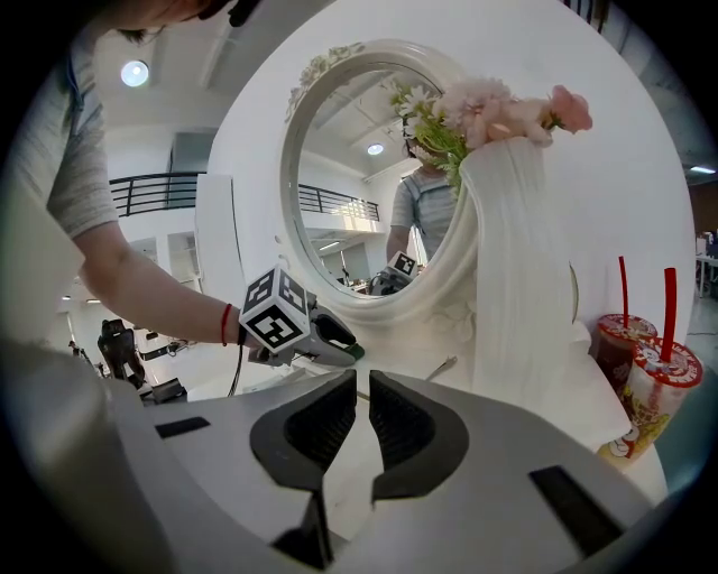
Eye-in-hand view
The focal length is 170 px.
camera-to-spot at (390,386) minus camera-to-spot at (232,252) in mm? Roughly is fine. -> -892 millimetres
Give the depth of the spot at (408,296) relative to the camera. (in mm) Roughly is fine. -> 264 millimetres
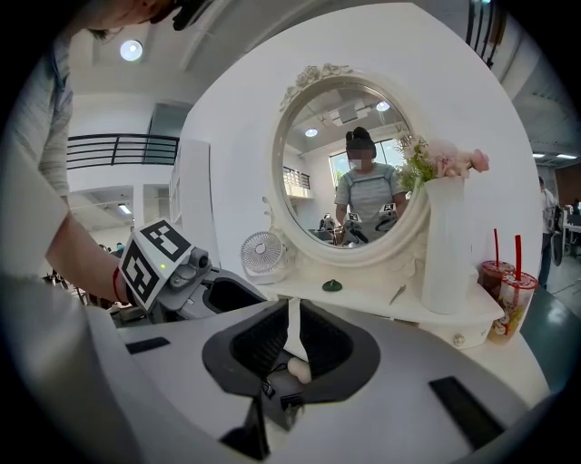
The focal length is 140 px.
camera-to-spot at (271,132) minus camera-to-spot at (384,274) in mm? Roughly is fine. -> 155 millimetres
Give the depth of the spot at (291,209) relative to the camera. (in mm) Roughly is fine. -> 532 millimetres
